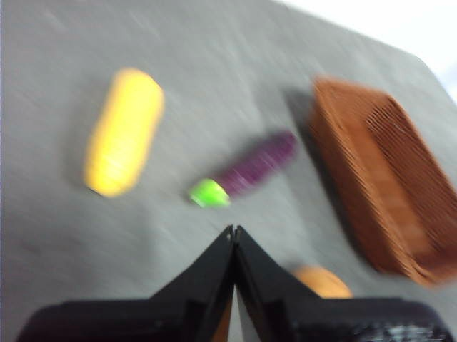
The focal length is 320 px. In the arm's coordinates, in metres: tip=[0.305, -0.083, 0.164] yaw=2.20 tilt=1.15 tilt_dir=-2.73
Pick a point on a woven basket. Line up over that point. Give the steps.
Woven basket: pixel (398, 197)
Where the gripper would land: (144, 335)
Gap right in the image ≈ 0.329 m
Gap up in the image ≈ 0.221 m
Image right, in the arm's axes = (cos(yaw), sin(yaw)) = (cos(2.20), sin(2.20)) = (-0.589, 0.808)
Image up, in the arm's axes = (-sin(yaw), cos(yaw)) = (-0.808, -0.589)
Move = gap right · image right + gap up · image up = 0.329 · (-0.589, 0.808) + 0.221 · (-0.808, -0.589) = (-0.372, 0.136) m
Target = tip + move = (0.305, -0.083) + (-0.372, 0.136) = (-0.067, 0.053) m
Distance to move = √((-0.372)² + 0.136²) = 0.396 m
Lined up to begin with (within 0.02 m)? 0.396 ≥ 0.02, so no
